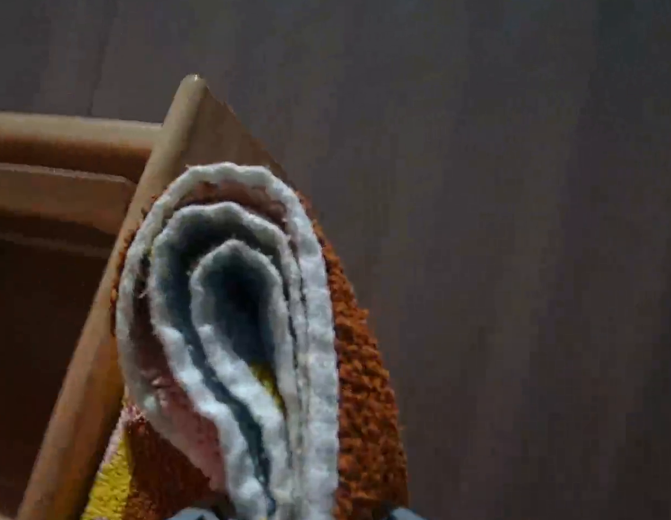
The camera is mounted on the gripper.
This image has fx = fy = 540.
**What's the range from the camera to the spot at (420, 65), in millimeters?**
1122 millimeters

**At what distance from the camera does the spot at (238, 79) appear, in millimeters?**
1184 millimeters

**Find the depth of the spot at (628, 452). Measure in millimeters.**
916 millimeters

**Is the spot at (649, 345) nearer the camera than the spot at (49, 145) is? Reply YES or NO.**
NO

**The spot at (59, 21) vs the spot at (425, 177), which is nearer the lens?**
the spot at (425, 177)

